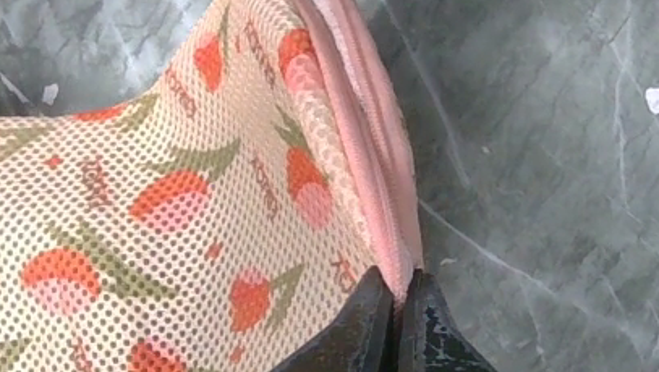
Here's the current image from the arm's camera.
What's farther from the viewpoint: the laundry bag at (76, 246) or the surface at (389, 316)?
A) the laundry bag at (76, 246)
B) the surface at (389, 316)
A
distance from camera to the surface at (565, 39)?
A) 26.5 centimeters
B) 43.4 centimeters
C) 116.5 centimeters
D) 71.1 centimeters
A
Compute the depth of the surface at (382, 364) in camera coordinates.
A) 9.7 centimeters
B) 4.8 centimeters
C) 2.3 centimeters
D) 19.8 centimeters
A
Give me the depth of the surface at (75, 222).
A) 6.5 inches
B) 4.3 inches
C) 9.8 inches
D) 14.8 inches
C
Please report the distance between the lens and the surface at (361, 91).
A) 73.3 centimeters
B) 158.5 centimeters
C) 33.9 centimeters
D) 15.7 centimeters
D
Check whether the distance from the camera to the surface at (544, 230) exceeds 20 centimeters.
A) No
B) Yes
B
